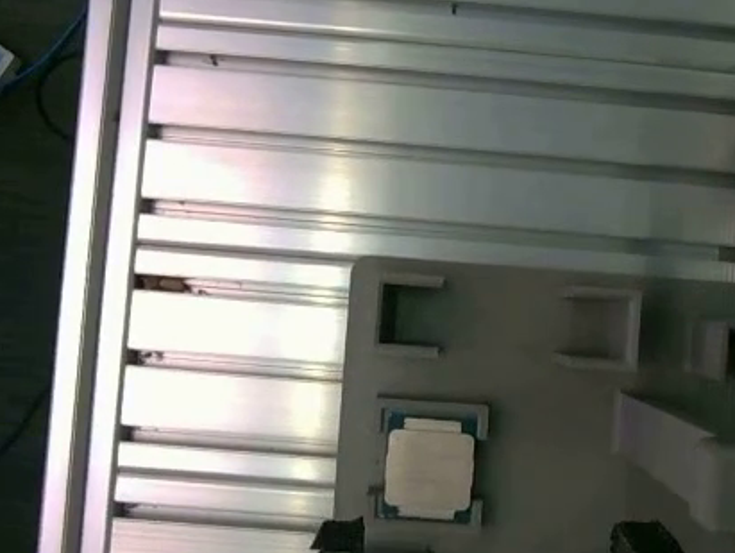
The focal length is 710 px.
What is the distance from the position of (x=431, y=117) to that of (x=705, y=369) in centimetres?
19.0

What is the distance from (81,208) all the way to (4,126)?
1.010 m

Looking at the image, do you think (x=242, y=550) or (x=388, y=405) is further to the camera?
(x=242, y=550)

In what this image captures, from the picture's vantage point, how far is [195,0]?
0.386 metres

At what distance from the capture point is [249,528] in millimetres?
378

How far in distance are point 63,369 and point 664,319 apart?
1.030ft

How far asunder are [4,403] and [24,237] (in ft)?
0.923

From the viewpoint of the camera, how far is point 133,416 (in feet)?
1.261

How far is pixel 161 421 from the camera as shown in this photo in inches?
15.09

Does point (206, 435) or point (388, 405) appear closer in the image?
point (388, 405)

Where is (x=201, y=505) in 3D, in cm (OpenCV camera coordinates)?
(-8.6, 12.0, 38.1)

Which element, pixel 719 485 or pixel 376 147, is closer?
pixel 719 485

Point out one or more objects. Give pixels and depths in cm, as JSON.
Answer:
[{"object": "cpu", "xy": [428, 466], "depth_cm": 34.8}]

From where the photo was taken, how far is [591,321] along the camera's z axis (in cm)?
35.7

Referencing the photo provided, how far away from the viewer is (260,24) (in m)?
0.383

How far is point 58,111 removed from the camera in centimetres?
125.2

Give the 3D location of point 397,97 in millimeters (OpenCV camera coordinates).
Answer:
(17, -95, 375)

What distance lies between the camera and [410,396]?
0.365 metres
